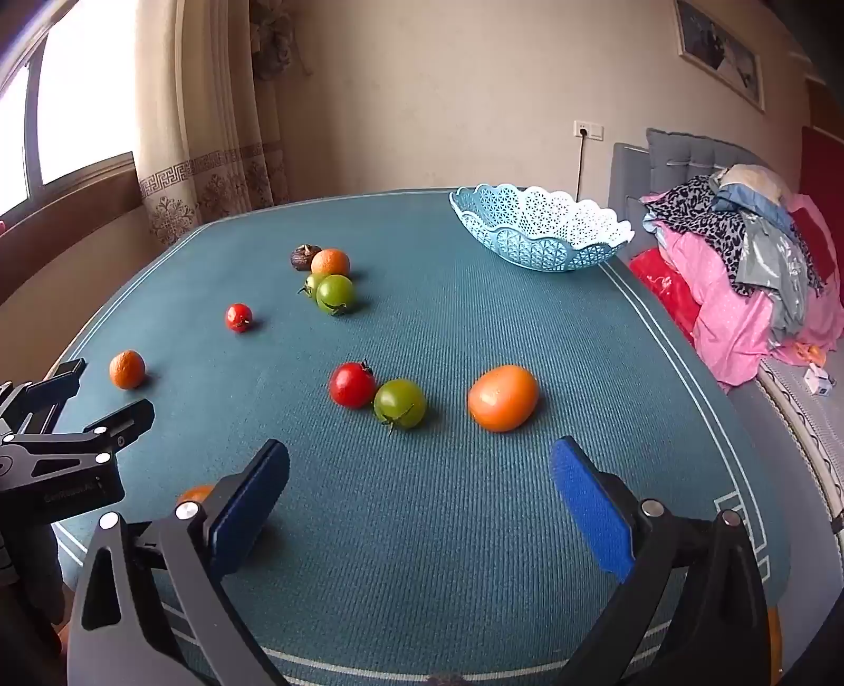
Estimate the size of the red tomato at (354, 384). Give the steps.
True span ≈ 3.0 cm
Endpoints: (328, 387), (376, 383)
Apparent span = √((376 - 328)² + (387 - 383)²) = 48 px
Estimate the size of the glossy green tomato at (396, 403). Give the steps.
True span ≈ 3.0 cm
Endpoints: (373, 403), (426, 403)
Apparent span = 426 - 373 = 53 px
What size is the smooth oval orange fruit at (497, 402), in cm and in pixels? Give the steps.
True span ≈ 4.1 cm
Endpoints: (475, 420), (532, 375)
Apparent span = √((532 - 475)² + (420 - 375)²) = 73 px
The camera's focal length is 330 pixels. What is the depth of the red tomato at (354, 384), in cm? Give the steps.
Depth = focal length × true span / apparent span = 330 × 3.0 / 48 = 20.6 cm
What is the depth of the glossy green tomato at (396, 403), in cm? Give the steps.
Depth = focal length × true span / apparent span = 330 × 3.0 / 53 = 18.7 cm
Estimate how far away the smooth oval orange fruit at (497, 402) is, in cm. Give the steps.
Depth = focal length × true span / apparent span = 330 × 4.1 / 73 = 18.5 cm
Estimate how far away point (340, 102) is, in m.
1.16
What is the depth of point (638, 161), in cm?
118.2
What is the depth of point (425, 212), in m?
0.49
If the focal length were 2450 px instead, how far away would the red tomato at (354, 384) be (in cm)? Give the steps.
Depth = focal length × true span / apparent span = 2450 × 3.0 / 48 = 153.1 cm
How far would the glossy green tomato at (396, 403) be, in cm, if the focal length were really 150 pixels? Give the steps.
Depth = focal length × true span / apparent span = 150 × 3.0 / 53 = 8.5 cm
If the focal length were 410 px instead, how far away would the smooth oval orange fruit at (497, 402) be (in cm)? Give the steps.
Depth = focal length × true span / apparent span = 410 × 4.1 / 73 = 23.0 cm
